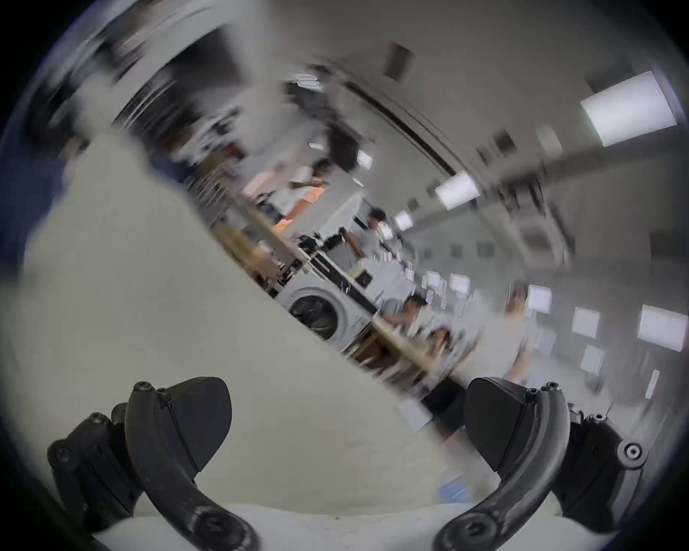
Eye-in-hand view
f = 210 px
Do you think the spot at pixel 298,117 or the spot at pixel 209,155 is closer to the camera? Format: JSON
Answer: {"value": "spot at pixel 209,155"}
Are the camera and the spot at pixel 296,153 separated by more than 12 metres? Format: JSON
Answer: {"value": false}
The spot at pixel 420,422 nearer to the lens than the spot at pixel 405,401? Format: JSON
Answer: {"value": true}
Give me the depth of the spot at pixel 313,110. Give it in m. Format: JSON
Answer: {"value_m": 4.65}
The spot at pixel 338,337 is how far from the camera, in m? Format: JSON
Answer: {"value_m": 1.41}
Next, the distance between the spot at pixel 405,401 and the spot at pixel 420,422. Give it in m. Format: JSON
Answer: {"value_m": 0.15}
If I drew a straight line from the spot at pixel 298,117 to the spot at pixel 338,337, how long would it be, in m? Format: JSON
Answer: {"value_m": 6.49}
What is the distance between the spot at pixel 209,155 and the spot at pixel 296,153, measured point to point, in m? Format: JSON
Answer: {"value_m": 3.09}
